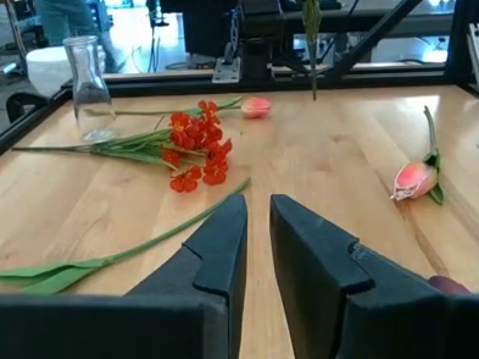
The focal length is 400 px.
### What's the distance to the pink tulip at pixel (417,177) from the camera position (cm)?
38.4

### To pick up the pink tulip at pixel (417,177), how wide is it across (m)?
0.040

